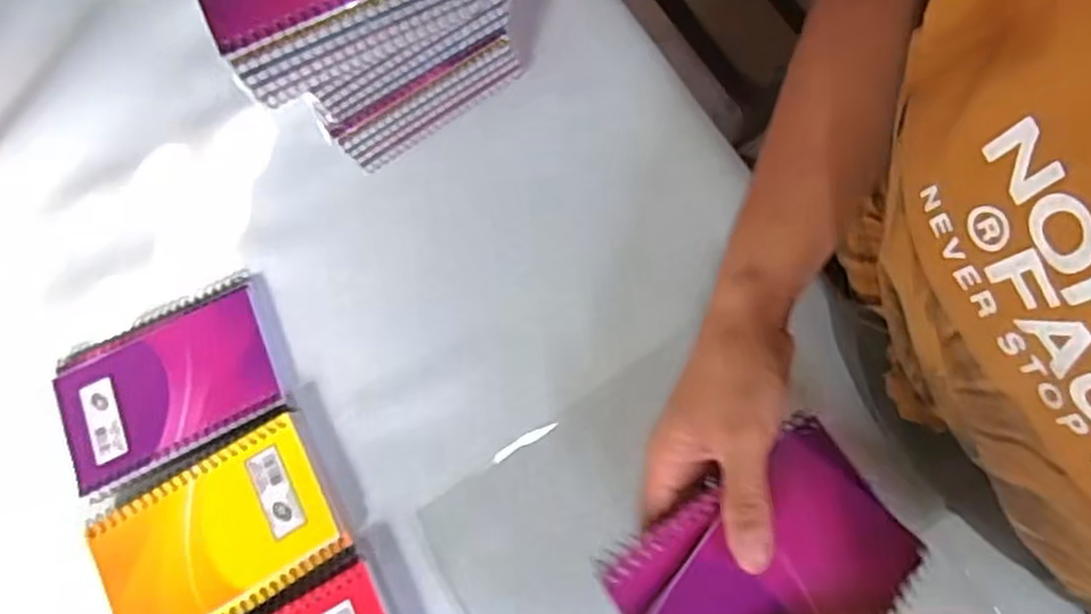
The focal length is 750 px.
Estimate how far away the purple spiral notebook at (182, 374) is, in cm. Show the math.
Edges: (64, 436), (266, 341)
Actual size: about 14.3 cm
Apparent size = sqrt((266 - 64)^2 + (436 - 341)^2) = 223 px
Distance = focal length * actual size / apparent size = 750 * 14.3 / 223 = 48.1 cm
